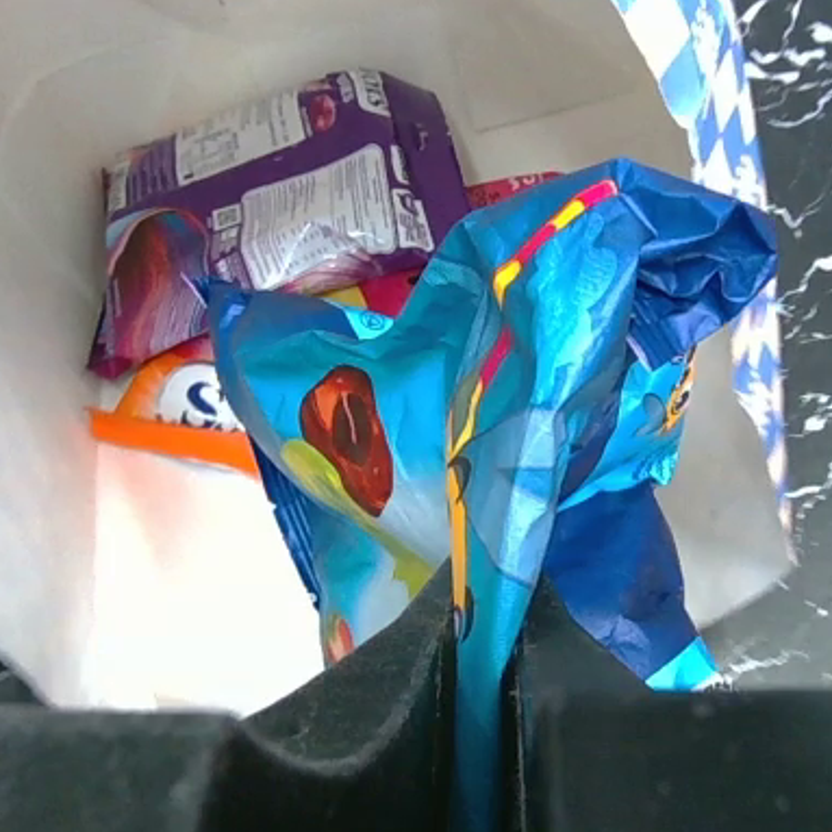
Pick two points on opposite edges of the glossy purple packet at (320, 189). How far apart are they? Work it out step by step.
Real span ≈ 15.9 cm
Edges: (109, 267), (451, 141)
Span in the image = √((451 - 109)² + (267 - 141)²) = 364 px
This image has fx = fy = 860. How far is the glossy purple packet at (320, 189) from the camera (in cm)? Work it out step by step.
Depth = focal length × real span / span in the image = 860 × 15.9 / 364 = 37.6 cm
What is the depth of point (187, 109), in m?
0.395
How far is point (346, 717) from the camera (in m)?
0.076
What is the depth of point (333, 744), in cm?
6.5
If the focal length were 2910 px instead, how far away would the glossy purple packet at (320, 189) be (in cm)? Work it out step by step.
Depth = focal length × real span / span in the image = 2910 × 15.9 / 364 = 127.1 cm
